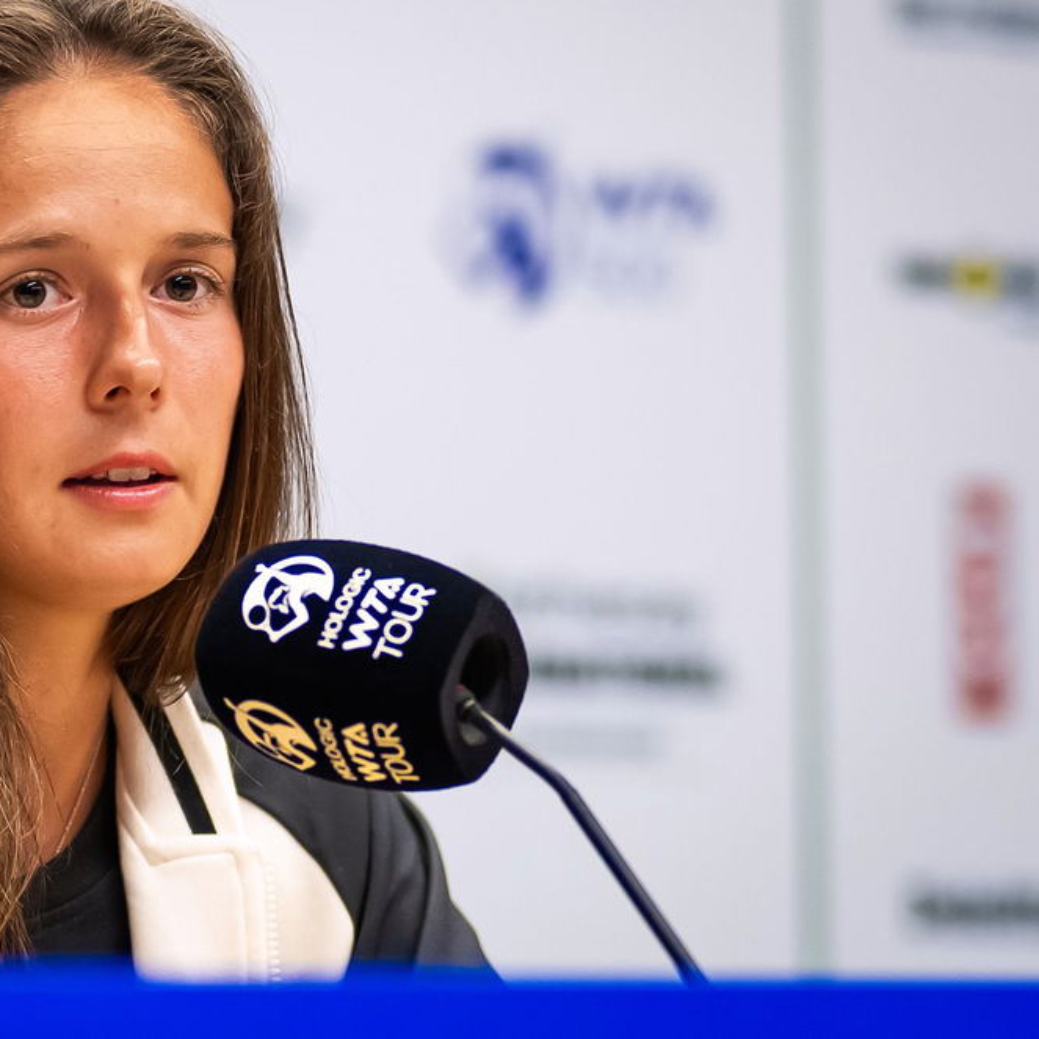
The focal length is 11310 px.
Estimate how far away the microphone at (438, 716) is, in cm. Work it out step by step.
Edges: (195, 677), (683, 942)
Real size parallel to the image plane ≈ 17.7 cm
Size in pixels = √((683 − 195)² + (942 − 677)²) = 555 px
Distance from the camera = focal length × real size / size in pixels = 11310 × 17.7 / 555 = 360.7 cm
